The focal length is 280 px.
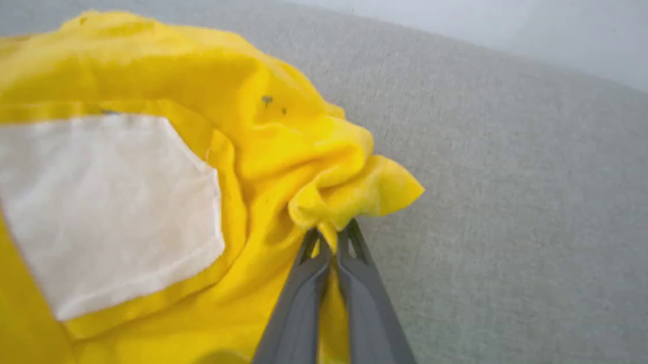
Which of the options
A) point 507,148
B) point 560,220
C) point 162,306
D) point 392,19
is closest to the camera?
point 162,306

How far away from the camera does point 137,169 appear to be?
99 mm

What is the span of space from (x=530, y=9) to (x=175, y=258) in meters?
0.431

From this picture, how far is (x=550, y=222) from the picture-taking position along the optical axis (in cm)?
16.4

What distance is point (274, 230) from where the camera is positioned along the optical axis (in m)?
0.099

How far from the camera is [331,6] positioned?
1.318 ft

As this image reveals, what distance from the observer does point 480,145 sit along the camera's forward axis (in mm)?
191

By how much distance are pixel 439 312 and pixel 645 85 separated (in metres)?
0.449

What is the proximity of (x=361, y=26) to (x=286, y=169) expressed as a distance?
0.226 meters

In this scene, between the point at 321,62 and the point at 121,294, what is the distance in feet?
0.659

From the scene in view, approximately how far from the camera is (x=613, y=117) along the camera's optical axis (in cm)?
22.1

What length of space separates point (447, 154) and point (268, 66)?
130 millimetres

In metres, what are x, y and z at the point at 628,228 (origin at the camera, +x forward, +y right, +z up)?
(0.167, 0.195, -0.030)

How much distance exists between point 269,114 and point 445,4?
351mm

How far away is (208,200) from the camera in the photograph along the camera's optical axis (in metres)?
0.106

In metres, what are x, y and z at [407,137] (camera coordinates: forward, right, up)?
(0.190, 0.056, 0.030)

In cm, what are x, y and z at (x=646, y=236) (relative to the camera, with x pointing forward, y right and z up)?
(16.5, 20.7, -3.5)

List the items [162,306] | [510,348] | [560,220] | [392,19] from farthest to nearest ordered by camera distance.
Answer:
[392,19]
[560,220]
[510,348]
[162,306]

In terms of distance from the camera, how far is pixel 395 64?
23.4 centimetres

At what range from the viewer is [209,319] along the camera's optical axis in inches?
3.95

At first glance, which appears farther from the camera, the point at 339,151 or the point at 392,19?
the point at 392,19

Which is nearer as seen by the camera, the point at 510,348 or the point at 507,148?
the point at 510,348

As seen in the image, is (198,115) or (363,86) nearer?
(198,115)
